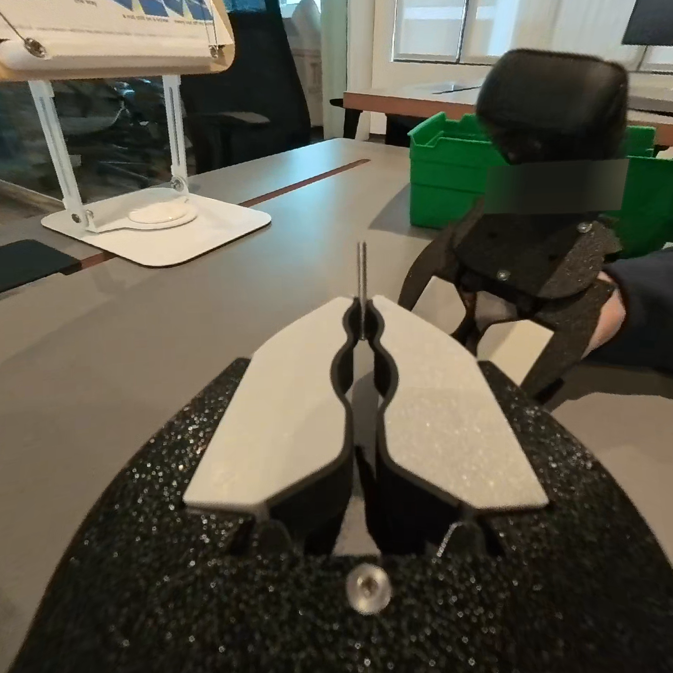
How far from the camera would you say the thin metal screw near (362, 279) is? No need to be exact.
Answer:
14 centimetres
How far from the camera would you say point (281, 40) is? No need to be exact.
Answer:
127 centimetres
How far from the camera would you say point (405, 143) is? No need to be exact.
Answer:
96 centimetres
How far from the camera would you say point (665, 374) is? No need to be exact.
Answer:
24 centimetres
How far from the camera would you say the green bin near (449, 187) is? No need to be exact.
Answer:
41 centimetres
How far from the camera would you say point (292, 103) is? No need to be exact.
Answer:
132 centimetres
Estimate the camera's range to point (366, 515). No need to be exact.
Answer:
18 centimetres
